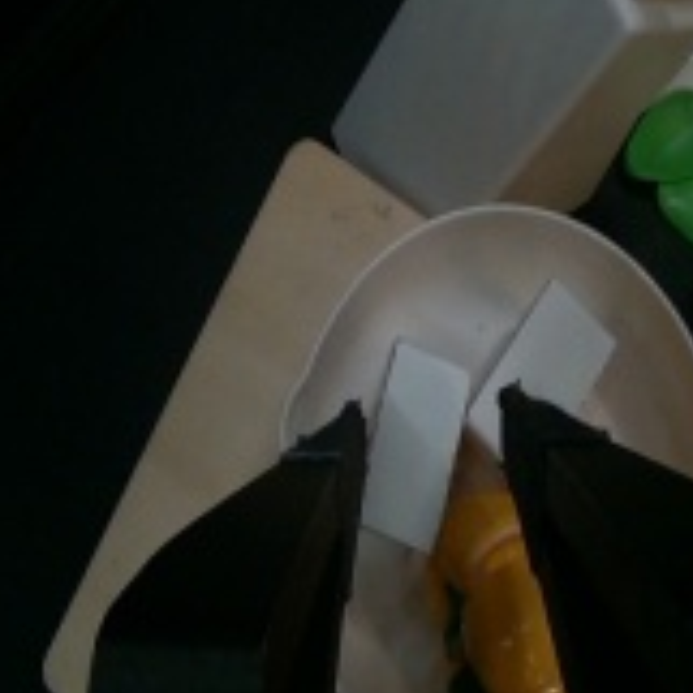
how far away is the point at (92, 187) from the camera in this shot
It's 38.4 centimeters away.

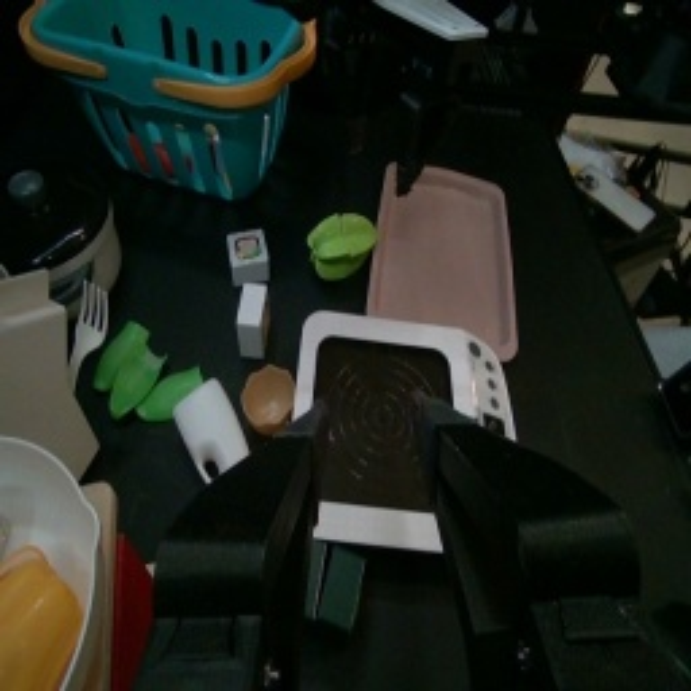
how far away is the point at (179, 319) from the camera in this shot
It's 42.6 centimeters away.

